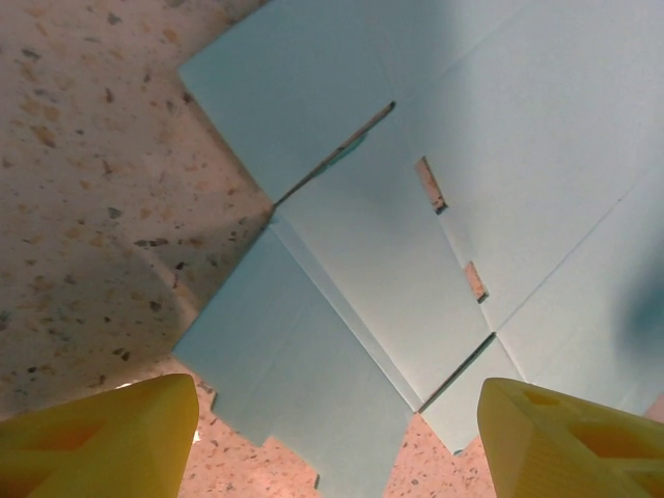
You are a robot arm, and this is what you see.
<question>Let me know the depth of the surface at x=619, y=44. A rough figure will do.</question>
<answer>15 cm from the camera.</answer>
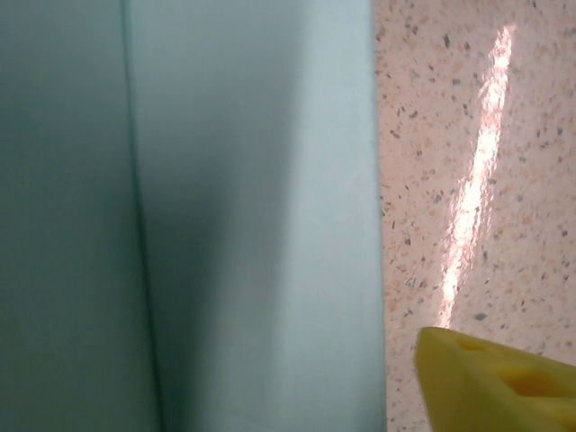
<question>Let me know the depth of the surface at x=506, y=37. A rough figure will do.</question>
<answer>15 cm from the camera.</answer>
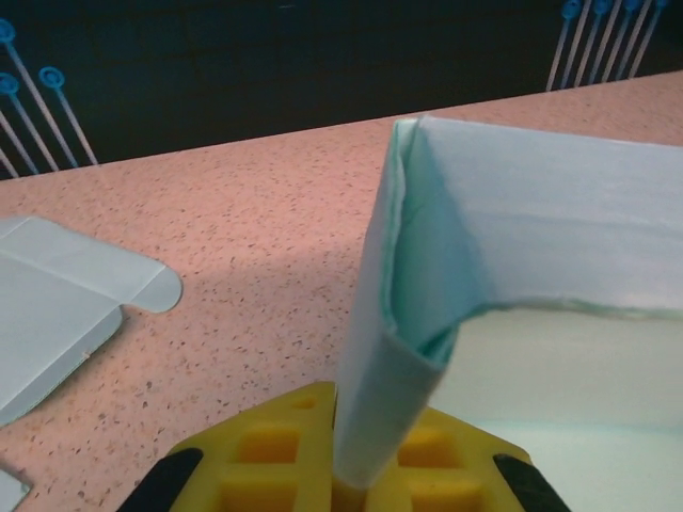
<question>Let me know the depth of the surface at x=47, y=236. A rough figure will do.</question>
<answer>33 cm from the camera.</answer>
